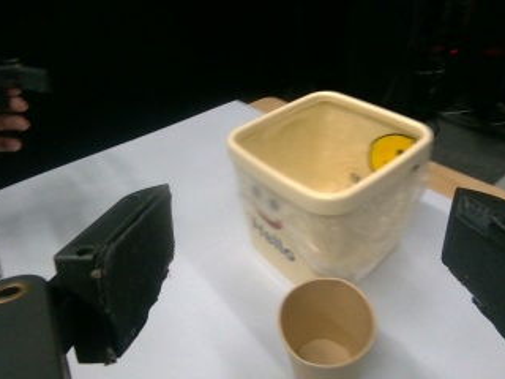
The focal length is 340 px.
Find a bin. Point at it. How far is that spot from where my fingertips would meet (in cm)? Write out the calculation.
Where the fingertips would meet: at (301, 209), depth ≈ 11.2 cm
Bin: at (327, 180), depth ≈ 45.9 cm
Forward = object depth - fingertip depth = 45.9 - 11.2 = 34.7 cm
Right of the fingertips ≈ 6.3 cm
Down from the fingertips ≈ -1.8 cm
Distance = sqrt(forward^2 + right^2 + down^2) = sqrt(34.7^2 + 6.3^2 + (-1.8)^2) = 35.3 cm
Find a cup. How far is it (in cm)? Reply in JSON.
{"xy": [327, 327], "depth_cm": 31.1}
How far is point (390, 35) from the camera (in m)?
1.571
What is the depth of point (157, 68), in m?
0.887
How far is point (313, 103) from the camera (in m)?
0.407
